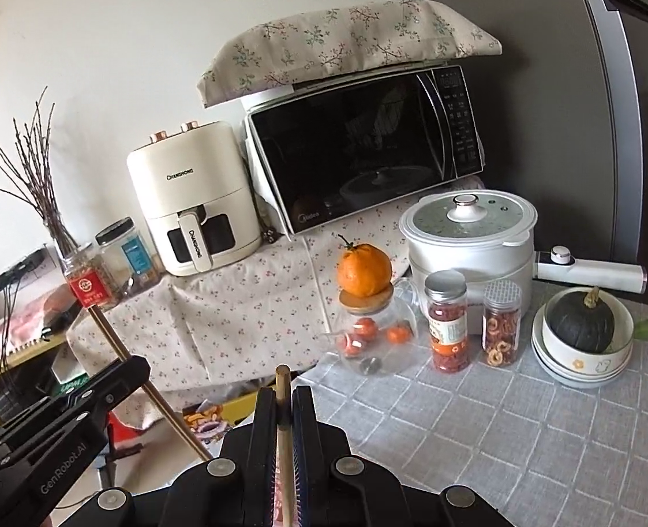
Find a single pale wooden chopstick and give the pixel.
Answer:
(283, 386)

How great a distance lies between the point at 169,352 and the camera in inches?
28.09

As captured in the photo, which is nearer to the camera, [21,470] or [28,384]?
[21,470]

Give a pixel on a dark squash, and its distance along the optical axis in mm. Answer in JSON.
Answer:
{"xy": [579, 328], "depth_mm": 369}

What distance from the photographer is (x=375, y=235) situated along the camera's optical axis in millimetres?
754

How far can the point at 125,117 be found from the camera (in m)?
0.775

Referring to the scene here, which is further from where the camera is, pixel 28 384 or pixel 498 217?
pixel 28 384

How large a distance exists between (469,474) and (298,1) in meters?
1.079

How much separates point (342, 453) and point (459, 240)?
443 mm

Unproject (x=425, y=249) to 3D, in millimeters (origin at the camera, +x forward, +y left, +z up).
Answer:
(516, -151, 23)

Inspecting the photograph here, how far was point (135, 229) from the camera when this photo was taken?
684 millimetres

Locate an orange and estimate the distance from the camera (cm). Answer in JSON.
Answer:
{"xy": [363, 271], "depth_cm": 48.7}

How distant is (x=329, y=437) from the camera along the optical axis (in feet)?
0.298

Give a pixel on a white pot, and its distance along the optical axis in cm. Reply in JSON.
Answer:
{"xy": [469, 242], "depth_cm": 46.5}

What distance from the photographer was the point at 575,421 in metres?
0.347

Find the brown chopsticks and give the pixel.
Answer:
[163, 409]

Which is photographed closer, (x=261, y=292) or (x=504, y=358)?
(x=504, y=358)

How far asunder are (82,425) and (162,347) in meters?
0.653

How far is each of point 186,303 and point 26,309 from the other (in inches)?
21.57

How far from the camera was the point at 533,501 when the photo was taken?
0.282 metres

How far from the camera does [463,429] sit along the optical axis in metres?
0.404

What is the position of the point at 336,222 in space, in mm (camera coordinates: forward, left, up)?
(723, -25, 83)
